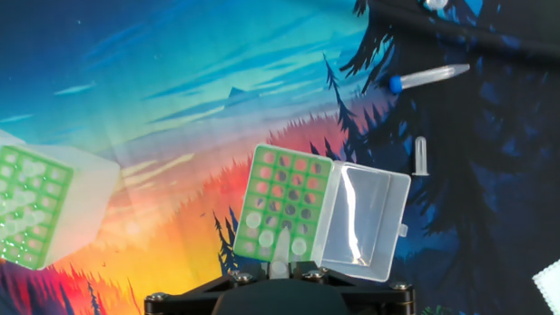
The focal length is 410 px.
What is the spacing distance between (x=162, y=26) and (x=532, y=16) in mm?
505

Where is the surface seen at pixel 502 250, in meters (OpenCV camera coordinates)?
(0.307, 0.128, 0.565)

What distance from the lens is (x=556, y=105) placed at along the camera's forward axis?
1.812ft

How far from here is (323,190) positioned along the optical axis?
0.440 m

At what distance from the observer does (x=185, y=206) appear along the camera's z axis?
58.9 cm

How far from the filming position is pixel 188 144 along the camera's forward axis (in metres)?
0.586

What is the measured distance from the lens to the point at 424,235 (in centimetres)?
57.1

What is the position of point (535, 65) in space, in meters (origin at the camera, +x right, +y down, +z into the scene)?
(0.343, -0.123, 0.550)

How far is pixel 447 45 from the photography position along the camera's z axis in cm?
55.4

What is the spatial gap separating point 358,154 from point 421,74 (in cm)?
13.6

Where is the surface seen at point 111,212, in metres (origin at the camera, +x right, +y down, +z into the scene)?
(-0.244, 0.080, 0.595)

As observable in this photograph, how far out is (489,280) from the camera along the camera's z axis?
568mm

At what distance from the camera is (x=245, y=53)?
57.7 cm

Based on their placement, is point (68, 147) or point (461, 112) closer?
point (461, 112)

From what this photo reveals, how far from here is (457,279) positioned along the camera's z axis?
570mm

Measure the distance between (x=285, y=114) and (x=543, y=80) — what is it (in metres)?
0.351

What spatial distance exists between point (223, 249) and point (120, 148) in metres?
0.207

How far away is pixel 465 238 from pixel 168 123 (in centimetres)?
44.6

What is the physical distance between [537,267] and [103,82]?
2.172ft
